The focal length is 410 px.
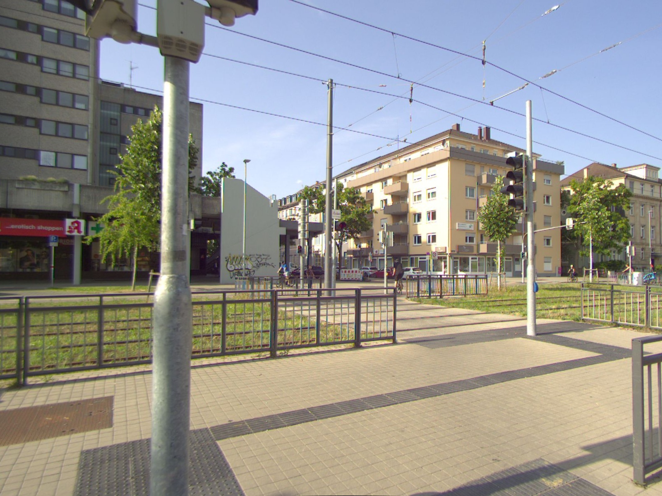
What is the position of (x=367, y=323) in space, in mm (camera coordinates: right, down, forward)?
(835, 1651, 9164)

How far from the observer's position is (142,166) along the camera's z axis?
1312 centimetres

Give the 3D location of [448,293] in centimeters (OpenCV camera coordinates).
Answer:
(512, 190, 1748)

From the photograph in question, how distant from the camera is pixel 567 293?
1875 cm

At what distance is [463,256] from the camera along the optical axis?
52120mm

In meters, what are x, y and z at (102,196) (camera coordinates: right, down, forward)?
(-15.74, -3.42, 29.05)

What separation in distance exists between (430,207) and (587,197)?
2531 centimetres

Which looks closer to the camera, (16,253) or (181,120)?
(181,120)

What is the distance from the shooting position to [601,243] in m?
56.6

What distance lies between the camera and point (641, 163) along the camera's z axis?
232 ft

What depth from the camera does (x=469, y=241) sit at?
1966 inches

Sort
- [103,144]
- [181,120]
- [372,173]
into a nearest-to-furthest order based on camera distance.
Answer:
[181,120] → [103,144] → [372,173]

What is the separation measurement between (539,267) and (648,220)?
34877 mm

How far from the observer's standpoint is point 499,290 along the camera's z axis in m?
21.0

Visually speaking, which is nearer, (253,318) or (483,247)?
(253,318)

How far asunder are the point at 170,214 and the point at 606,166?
3399 inches

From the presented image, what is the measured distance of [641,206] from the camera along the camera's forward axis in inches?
2753

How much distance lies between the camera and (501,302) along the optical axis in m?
14.2

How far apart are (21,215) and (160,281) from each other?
38766 mm

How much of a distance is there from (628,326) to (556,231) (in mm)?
53899

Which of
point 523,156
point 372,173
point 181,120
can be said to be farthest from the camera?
point 372,173

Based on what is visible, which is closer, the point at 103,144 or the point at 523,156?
the point at 523,156

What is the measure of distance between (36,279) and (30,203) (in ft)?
22.5
